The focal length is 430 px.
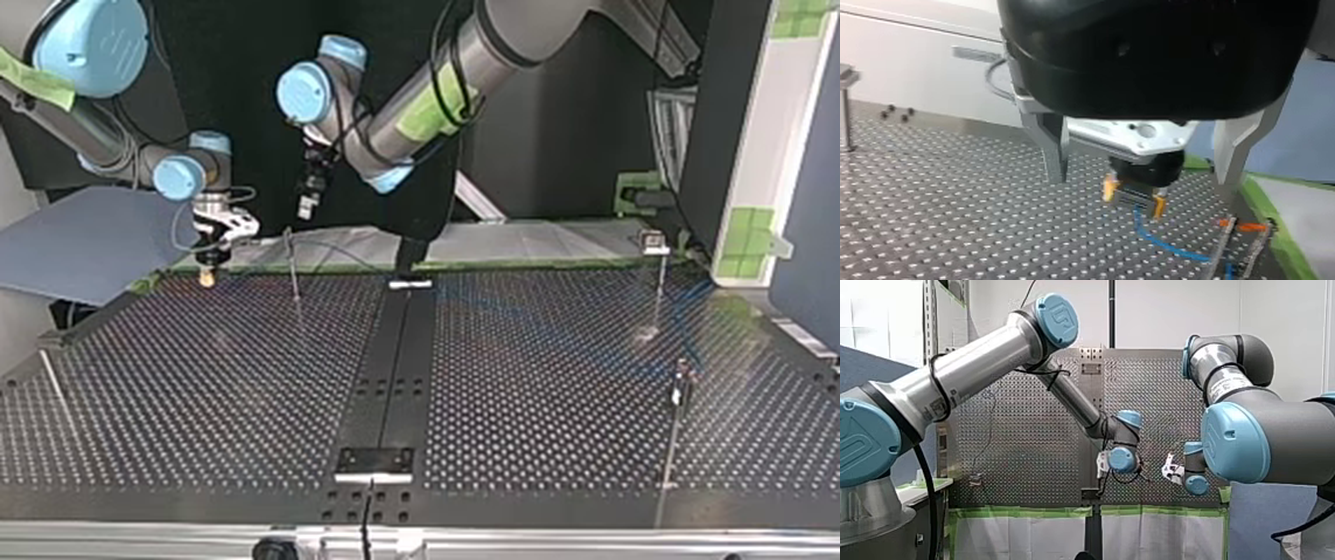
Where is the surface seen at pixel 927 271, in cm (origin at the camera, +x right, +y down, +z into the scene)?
(-14.7, 12.0, 40.4)

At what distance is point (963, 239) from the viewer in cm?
45.2

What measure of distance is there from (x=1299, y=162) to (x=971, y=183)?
2.003 feet

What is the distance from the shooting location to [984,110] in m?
1.204

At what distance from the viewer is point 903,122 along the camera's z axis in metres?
0.665

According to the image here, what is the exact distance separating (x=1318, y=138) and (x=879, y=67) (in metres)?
1.060

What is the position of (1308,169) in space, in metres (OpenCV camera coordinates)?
(0.421, 0.057, 0.803)

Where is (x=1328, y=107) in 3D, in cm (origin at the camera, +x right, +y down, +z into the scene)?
(54.5, -7.4, 95.6)

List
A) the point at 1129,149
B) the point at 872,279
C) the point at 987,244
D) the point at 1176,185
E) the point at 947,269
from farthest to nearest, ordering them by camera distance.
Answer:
the point at 1176,185 → the point at 987,244 → the point at 947,269 → the point at 872,279 → the point at 1129,149

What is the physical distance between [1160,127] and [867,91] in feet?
3.559

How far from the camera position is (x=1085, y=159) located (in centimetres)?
67.1

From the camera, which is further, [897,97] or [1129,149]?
[897,97]

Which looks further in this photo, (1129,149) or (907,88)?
(907,88)

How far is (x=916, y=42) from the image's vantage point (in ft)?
3.666

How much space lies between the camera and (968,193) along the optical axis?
527 millimetres

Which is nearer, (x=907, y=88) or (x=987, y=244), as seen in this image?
(x=987, y=244)

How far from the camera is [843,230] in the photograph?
432 mm

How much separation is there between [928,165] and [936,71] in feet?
2.127

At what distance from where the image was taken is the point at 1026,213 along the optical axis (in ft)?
1.679

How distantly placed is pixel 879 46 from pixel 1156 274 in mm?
969

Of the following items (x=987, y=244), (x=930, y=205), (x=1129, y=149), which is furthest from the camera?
(x=930, y=205)

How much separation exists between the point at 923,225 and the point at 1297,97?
2.794ft

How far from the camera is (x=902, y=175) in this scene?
537 mm
